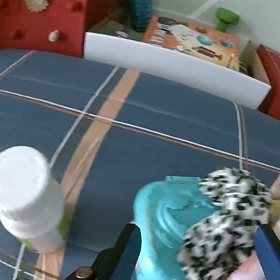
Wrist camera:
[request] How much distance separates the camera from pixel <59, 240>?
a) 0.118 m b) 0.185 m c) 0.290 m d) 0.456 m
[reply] b
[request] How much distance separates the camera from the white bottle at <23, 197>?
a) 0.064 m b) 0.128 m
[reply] b
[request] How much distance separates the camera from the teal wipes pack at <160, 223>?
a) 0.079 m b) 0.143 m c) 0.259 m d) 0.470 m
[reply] b
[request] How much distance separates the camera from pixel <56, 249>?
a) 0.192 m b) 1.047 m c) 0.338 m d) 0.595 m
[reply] a
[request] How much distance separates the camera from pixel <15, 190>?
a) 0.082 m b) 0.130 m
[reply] b
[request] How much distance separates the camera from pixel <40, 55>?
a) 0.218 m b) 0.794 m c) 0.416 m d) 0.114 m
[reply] c
